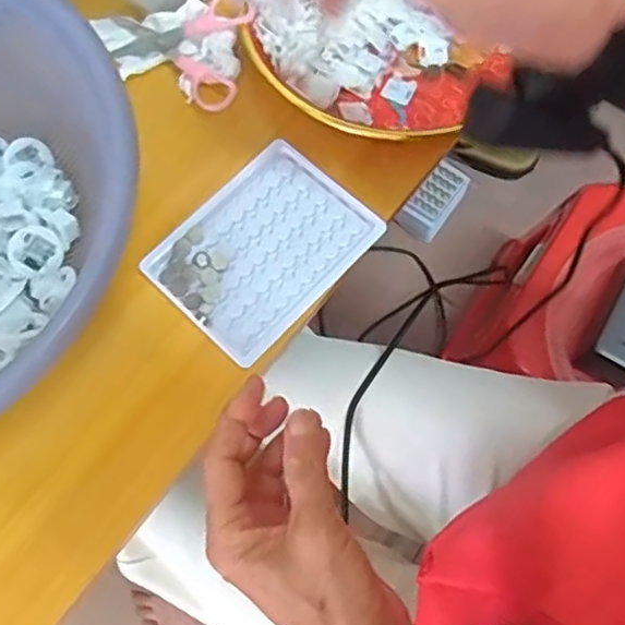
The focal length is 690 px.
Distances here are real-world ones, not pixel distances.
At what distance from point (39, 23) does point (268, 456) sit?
27.1 cm

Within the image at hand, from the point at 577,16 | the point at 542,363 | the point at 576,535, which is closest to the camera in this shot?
the point at 577,16

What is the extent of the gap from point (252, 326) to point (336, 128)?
14.2 centimetres

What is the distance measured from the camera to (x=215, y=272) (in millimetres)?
430

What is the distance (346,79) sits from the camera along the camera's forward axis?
476 millimetres

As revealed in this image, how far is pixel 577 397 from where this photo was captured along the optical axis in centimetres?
52.9

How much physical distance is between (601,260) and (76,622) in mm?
721

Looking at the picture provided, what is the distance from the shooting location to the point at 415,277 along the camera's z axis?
3.172 feet

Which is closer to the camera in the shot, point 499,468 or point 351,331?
point 499,468

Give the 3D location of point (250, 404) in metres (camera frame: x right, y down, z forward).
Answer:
(-0.030, 0.043, 0.325)

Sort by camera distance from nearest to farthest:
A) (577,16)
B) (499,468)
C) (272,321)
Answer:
(577,16) → (272,321) → (499,468)

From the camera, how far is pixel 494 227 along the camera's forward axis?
1.006 metres

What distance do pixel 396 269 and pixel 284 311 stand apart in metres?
0.564

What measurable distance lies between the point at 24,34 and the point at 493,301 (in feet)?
1.954

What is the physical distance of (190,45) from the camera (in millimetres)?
477

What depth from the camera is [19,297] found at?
0.402 meters

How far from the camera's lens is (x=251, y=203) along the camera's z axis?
44.8 centimetres

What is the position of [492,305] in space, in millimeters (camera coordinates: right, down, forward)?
(208, -9, 818)

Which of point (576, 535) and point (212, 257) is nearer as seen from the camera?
point (576, 535)

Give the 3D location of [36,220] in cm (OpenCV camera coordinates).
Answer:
(-17.1, -5.7, 41.5)

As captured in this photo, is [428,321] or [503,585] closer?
[503,585]

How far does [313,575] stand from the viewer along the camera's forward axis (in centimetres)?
28.4

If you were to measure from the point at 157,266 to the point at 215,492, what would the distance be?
0.171m
